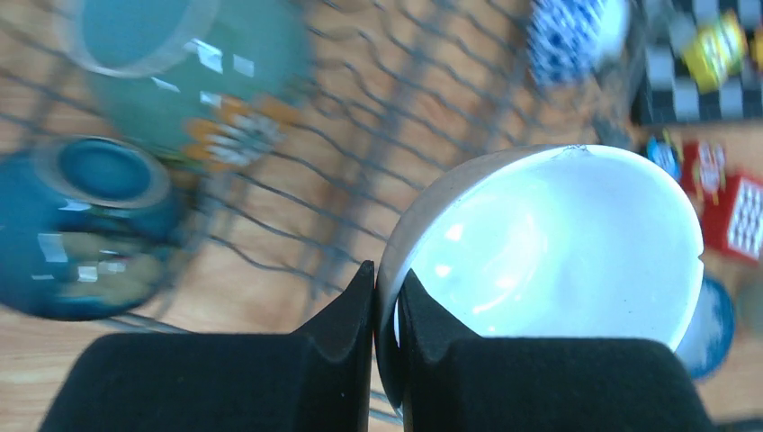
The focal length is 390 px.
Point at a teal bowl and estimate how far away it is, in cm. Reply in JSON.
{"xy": [91, 209], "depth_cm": 20.7}
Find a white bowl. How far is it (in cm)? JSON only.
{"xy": [547, 240], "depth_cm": 17.9}
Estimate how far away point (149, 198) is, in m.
0.23
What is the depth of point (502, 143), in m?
0.40
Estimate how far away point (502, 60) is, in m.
0.40
